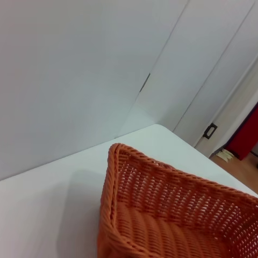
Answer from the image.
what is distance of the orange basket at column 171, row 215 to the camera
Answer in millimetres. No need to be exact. 575
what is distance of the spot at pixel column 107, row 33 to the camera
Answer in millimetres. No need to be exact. 454
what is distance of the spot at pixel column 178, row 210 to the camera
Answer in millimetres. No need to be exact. 575
